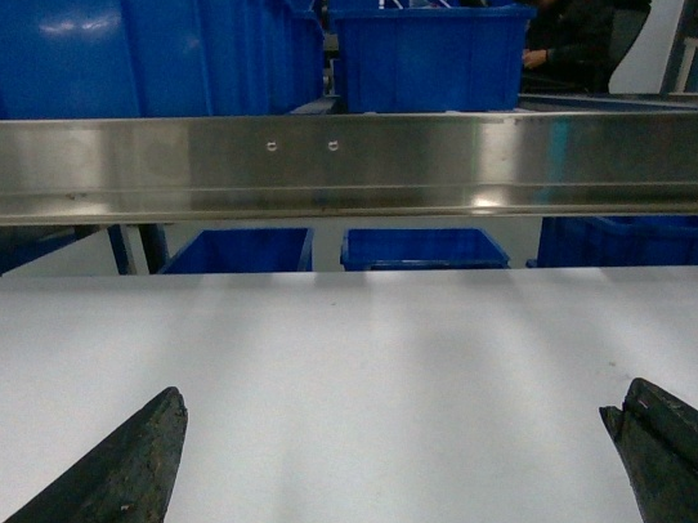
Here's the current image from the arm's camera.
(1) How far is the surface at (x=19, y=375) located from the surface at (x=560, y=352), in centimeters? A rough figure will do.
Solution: They're about 47 centimeters apart.
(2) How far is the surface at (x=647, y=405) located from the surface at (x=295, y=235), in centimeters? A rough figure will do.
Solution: They're about 143 centimeters apart.
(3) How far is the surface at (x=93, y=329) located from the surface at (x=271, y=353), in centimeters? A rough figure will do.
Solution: They're about 18 centimeters apart.
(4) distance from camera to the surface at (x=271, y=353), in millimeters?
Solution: Looks like 464 millimeters.
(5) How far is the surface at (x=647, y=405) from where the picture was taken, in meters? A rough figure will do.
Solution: About 0.09 meters from the camera.
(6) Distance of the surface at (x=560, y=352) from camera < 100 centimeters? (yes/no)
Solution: Yes.
